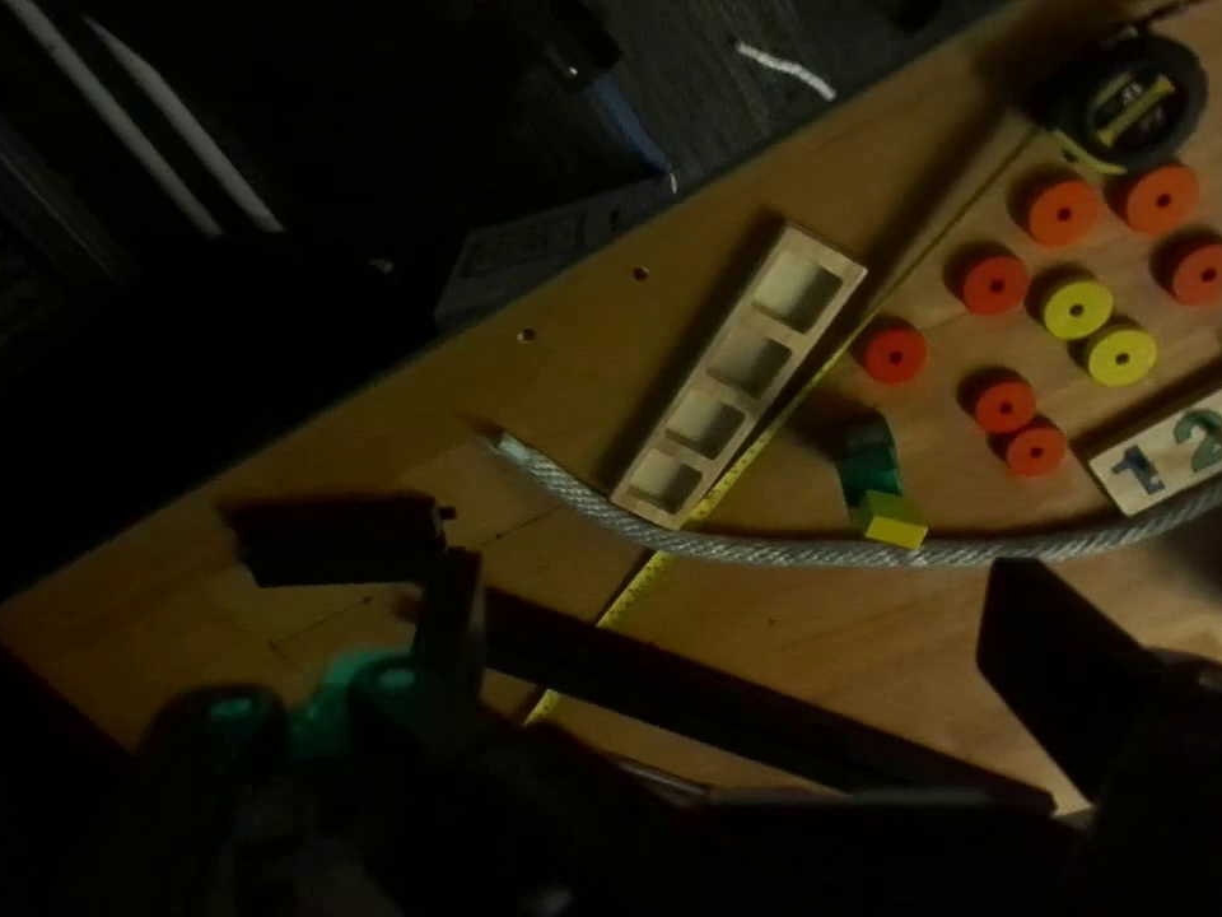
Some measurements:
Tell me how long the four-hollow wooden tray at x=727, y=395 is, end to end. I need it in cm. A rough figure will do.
Looks like 22 centimeters.
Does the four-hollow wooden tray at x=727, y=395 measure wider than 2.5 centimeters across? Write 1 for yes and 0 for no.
1
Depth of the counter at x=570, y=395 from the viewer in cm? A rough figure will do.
62 centimeters from the camera.
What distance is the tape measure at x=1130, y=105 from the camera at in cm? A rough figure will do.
Roughly 45 centimeters.
